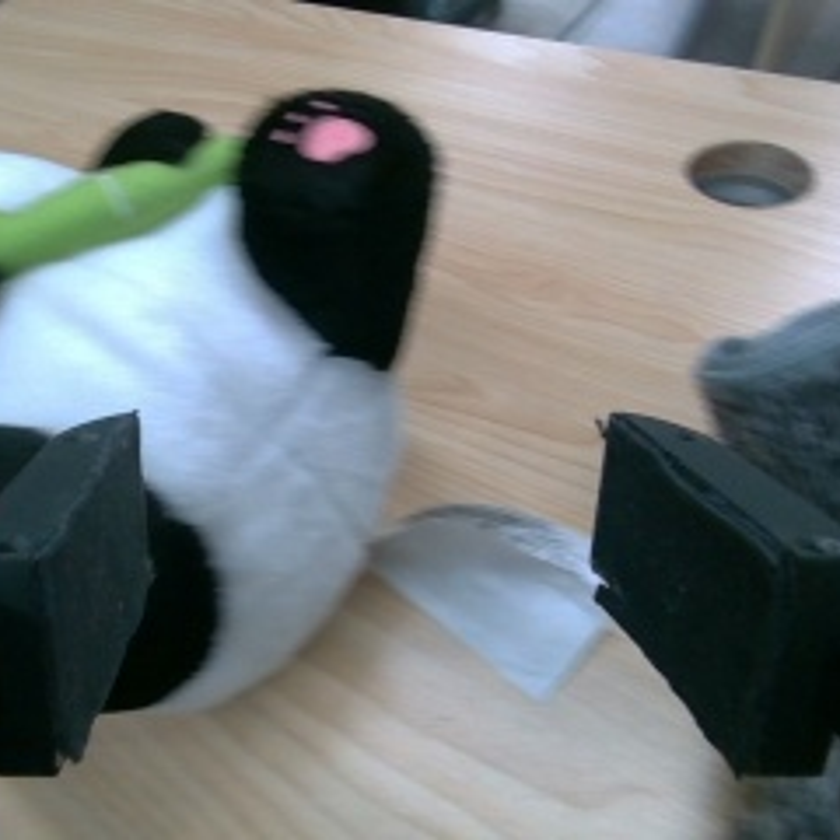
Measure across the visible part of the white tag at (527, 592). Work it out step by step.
Physical size ≈ 5.8 cm
Opposite edges: (426, 511), (592, 645)
Size in the image = sqrt((592 - 426)^2 + (645 - 511)^2) = 213 px
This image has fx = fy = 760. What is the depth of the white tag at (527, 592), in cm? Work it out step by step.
Distance from the camera = focal length * physical size / size in the image = 760 * 5.8 / 213 = 20.7 cm
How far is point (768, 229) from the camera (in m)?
0.301
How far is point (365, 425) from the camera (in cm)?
18.9
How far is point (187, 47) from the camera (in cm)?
49.0
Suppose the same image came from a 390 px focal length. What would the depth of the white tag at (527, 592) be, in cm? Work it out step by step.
Distance from the camera = focal length * physical size / size in the image = 390 * 5.8 / 213 = 10.6 cm
